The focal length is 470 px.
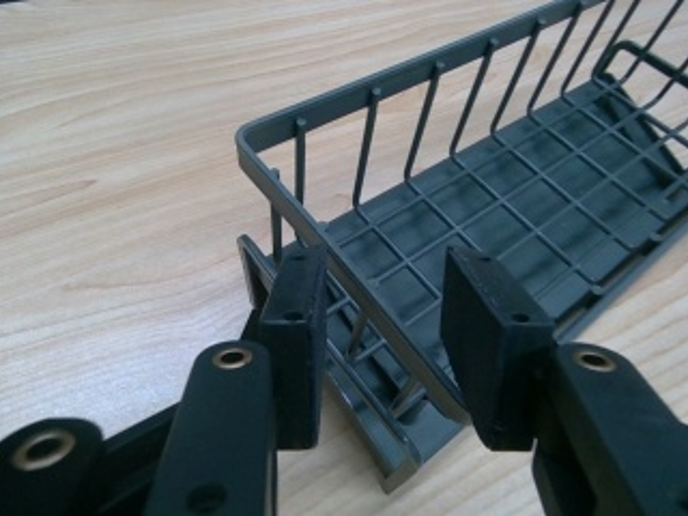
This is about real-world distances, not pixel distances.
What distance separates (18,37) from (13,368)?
227mm

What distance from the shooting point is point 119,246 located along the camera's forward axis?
0.22 m

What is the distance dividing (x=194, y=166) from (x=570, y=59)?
0.28m

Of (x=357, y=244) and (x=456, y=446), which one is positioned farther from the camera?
(x=357, y=244)

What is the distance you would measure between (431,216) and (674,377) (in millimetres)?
133

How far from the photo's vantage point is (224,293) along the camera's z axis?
21.5 cm

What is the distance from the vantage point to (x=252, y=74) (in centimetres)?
29.7

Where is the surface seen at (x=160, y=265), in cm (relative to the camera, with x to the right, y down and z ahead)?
(-8.7, 0.4, 21.9)

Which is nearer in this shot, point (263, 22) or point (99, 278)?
point (99, 278)

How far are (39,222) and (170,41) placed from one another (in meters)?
0.15

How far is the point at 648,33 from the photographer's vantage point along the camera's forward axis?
36.5cm

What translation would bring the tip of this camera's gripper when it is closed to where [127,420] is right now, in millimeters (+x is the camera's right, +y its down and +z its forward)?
(-94, 56, 68)

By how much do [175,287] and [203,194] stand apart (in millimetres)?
55

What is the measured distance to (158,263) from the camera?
0.720ft

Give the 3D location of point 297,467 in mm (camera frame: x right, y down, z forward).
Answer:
(-18, 81, 180)

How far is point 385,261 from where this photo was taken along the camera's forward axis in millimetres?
217

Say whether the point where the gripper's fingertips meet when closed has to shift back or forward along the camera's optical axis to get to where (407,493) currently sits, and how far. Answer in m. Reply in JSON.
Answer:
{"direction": "forward", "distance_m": 0.065}

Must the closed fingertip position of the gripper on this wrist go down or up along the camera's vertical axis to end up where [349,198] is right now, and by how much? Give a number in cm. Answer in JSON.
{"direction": "up", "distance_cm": 3.9}

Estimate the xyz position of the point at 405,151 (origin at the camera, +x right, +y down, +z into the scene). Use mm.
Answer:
(36, -62, 274)

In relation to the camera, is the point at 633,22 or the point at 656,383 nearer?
the point at 656,383

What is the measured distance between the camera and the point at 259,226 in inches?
9.31

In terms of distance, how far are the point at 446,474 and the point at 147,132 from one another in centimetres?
23.2

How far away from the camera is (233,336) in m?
0.20

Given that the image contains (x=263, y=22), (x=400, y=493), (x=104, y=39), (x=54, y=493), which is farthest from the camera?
(x=263, y=22)

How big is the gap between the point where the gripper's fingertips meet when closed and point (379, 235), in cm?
10.7

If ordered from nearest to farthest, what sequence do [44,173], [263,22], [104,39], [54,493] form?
[54,493] < [44,173] < [104,39] < [263,22]

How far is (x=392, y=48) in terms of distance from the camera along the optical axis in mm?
324
